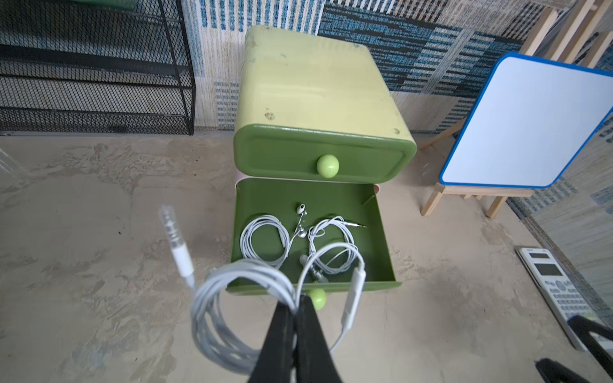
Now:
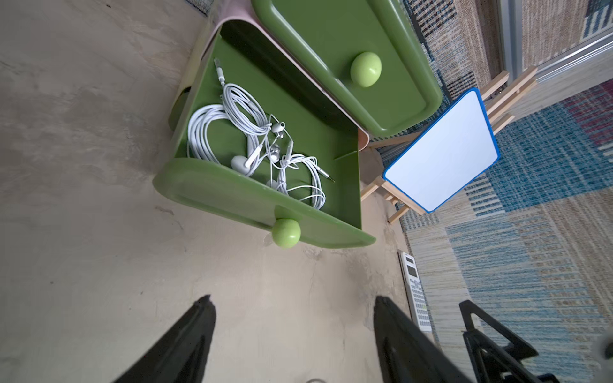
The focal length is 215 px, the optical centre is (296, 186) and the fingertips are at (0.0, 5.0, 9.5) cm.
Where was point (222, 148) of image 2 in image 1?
[266, 247]
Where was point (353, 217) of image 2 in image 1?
[387, 258]
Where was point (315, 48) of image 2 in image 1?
[289, 169]
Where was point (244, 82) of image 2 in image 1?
[265, 199]
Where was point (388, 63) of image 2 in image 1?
[343, 152]
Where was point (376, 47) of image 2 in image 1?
[327, 151]
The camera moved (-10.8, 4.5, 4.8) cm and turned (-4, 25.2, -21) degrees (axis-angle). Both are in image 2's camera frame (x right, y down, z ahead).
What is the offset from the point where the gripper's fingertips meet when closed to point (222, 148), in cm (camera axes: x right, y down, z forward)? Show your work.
In image 1: (266, 247)
Lens distortion: small
Without the rotation = (266, 247) rotated by (4, -25.2, 21) degrees = (137, 205)
Shift in x = 137 - 222 = -85 px
Pixels from centre = 137 - 296 = -159 px
Depth = (focal length × move right - pixels from centre × move ahead) / shift = (215 × (-10.8) - (-159) × 4.8) / (-85) = (-2322 - (-763.2)) / (-85) = -1558.8 / (-85) = 18.3 cm
Right of the camera ≈ -6.3 cm
Down from the camera ≈ -3.1 cm
Offset = (right, down, depth) - fingertips = (-6.3, -3.1, 18.3) - (0.0, 5.0, 9.5) = (-6.3, -8.1, 8.8) cm
Between the fingers? no
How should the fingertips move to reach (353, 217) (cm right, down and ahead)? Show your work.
In image 1: (387, 258)
Lens distortion: small
Without the rotation = (387, 258) rotated by (4, -25.2, 21) degrees = (262, 247)
Shift in x = 262 - 353 = -91 px
Pixels from centre = 262 - 296 = -34 px
Depth = (focal length × move right - pixels from centre × move ahead) / shift = (215 × (-10.8) - (-34) × 4.8) / (-91) = (-2322 - (-163.2)) / (-91) = -2158.8 / (-91) = 23.7 cm
Right of the camera ≈ 6.3 cm
Down from the camera ≈ 3.2 cm
Offset = (right, down, depth) - fingertips = (6.3, 3.2, 23.7) - (0.0, 5.0, 9.5) = (6.3, -1.8, 14.2) cm
Between the fingers? no
